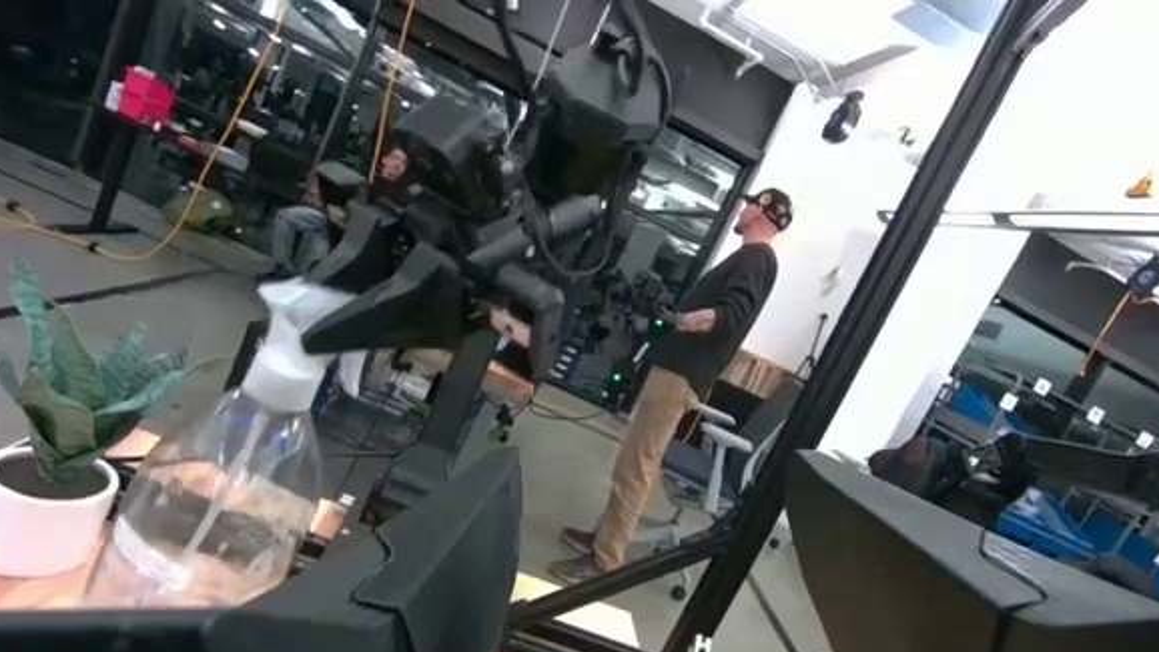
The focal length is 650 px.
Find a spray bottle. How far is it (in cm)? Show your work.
Location: (223, 492)
Edge pixels: (180, 431), (318, 497)
Apparent size = √((318 - 180)² + (497 - 431)²) = 153 px
Real size ≈ 7.0 cm
Distance = focal length × real size / apparent size = 650 × 7.0 / 153 = 29.7 cm
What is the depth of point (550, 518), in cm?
319.0
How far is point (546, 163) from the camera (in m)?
0.37
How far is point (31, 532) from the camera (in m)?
0.54
